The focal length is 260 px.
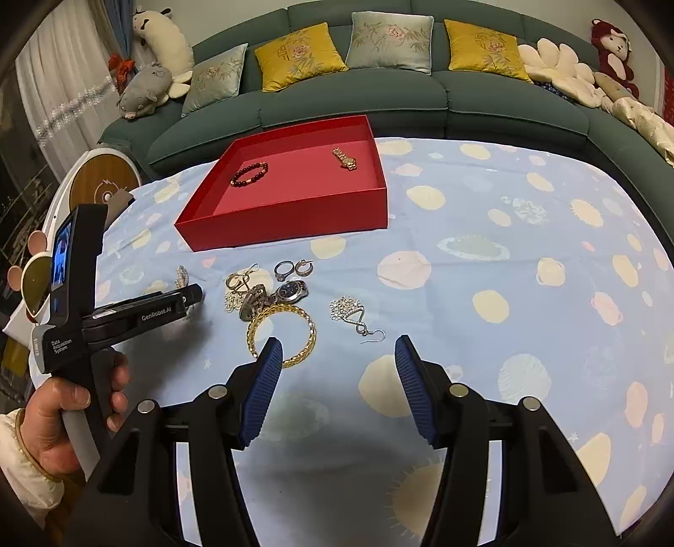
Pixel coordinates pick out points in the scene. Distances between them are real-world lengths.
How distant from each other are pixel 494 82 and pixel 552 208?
2.886ft

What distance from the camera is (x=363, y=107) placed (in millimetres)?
773

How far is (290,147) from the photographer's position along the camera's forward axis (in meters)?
0.420

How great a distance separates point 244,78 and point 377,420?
1622 millimetres

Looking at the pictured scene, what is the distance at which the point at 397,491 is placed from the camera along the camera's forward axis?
118 mm

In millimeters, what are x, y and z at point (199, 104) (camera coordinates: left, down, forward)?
(774, -944, 1076)

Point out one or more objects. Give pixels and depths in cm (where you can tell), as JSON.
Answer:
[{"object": "blue planet-print cloth", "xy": [505, 252], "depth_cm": 21.9}, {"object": "gold chain bangle", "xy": [282, 332]}, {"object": "silver watch", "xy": [291, 290], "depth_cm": 23.1}, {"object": "red tray", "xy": [286, 216], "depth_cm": 25.2}, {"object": "dark bead bracelet", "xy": [249, 172]}, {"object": "silver earring", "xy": [354, 316], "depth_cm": 20.8}]

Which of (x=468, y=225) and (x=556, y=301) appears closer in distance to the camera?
(x=556, y=301)

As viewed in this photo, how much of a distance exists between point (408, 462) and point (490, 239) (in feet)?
0.717

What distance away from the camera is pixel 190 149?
3.089ft

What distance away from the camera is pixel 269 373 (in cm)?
9.9

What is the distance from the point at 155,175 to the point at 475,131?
60.85 inches

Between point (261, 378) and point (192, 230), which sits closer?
point (261, 378)

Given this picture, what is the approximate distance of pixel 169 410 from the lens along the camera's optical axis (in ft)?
0.219

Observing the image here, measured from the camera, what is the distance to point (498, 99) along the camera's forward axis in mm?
647

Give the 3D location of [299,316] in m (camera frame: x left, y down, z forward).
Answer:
(0.032, 0.037, 0.216)

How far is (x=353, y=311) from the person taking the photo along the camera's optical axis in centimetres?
21.1

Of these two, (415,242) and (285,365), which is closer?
(285,365)
